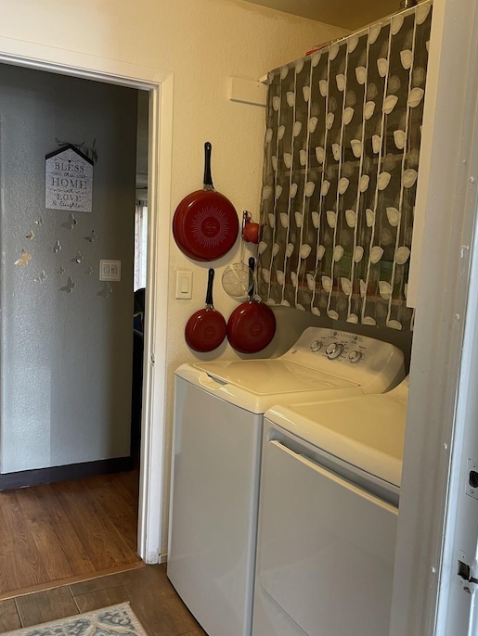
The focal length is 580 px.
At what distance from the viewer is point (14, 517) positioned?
2895mm

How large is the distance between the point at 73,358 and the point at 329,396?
6.43 ft

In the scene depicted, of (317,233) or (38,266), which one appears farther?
(38,266)

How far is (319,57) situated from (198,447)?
1.47m

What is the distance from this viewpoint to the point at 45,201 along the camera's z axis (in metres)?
3.19

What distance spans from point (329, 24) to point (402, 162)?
1.18 m

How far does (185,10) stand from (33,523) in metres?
2.42

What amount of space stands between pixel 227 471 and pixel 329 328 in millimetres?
908

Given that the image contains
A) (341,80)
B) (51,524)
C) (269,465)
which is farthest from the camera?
(51,524)

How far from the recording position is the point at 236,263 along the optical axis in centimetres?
251

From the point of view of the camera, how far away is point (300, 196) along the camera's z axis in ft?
7.35

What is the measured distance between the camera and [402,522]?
36.6 inches

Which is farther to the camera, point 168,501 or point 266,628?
point 168,501

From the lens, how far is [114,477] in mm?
3487

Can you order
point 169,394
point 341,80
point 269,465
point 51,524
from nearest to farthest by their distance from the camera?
point 269,465 < point 341,80 < point 169,394 < point 51,524

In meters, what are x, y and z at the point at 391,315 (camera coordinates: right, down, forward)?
(0.48, -0.01, 1.81)

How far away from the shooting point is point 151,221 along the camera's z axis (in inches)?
93.4

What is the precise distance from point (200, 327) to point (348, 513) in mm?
1221

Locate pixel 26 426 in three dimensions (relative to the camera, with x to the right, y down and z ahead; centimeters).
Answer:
(-120, 61, 327)

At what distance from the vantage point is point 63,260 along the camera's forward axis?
3277mm

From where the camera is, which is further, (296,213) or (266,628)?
(296,213)

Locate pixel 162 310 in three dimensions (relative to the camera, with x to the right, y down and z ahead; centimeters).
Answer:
(-31, -3, 238)

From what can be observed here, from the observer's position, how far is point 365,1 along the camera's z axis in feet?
7.59
